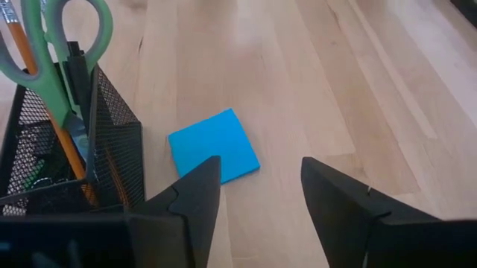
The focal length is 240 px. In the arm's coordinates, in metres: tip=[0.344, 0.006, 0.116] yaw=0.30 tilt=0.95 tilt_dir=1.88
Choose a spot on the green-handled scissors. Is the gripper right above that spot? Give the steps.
Green-handled scissors: pixel (43, 82)
Going straight down, the gripper lands at: (253, 233)
Gap right in the picture: about -0.148 m
Gap up in the picture: about 0.076 m
Picture right, in the arm's axes = (cos(yaw), sin(yaw)) = (cos(0.30), sin(0.30)) = (0.955, 0.296)
Picture up, in the arm's axes = (-sin(yaw), cos(yaw)) = (-0.296, 0.955)
Move = gap right * picture right + gap up * picture up = -0.148 * (0.955, 0.296) + 0.076 * (-0.296, 0.955) = (-0.164, 0.029) m
New position = tip + move = (0.344, 0.006) + (-0.164, 0.029) = (0.180, 0.035) m
Length of the move = sqrt((-0.164)^2 + 0.029^2) = 0.167 m
Lined up (within 0.02 m)? 0.167 >= 0.02, so no
